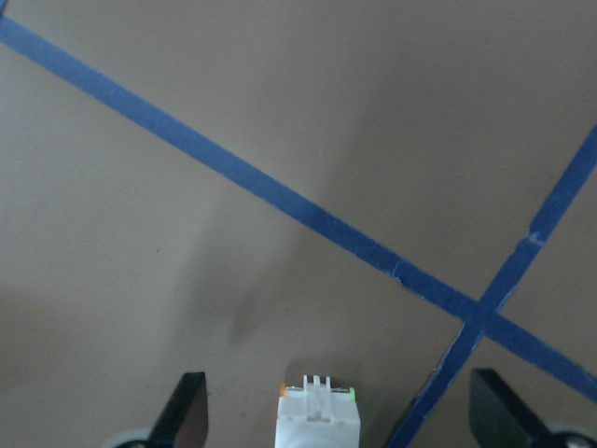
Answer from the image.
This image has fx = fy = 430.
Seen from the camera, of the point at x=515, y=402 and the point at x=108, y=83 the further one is the point at x=108, y=83.
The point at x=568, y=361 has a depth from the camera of 7.2 inches.
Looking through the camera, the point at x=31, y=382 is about 7.2 inches away.
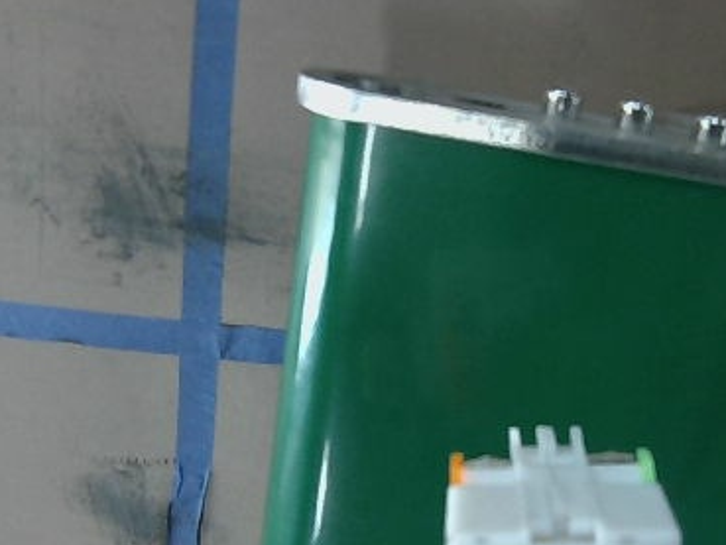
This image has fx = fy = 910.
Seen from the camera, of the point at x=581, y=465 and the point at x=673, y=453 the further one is the point at x=673, y=453.
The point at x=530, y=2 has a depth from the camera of 8.6 inches.
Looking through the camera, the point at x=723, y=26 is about 8.5 inches away.
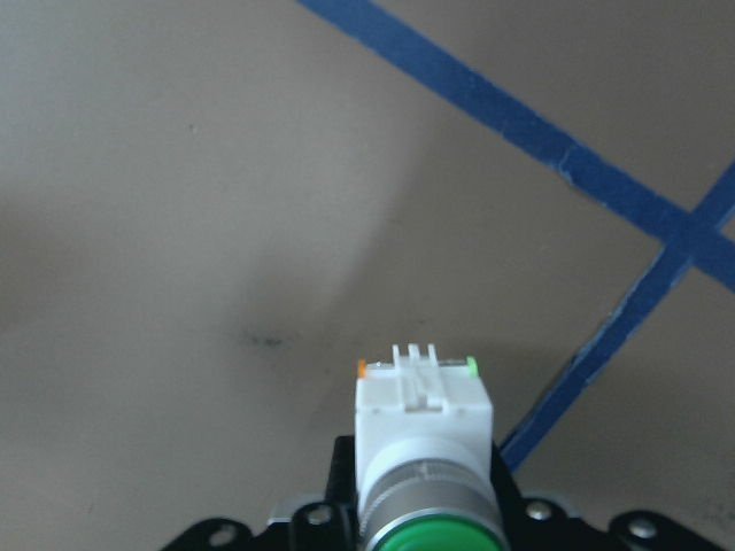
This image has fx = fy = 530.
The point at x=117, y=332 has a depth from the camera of 6.5 inches.
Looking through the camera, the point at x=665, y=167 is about 5.6 inches away.
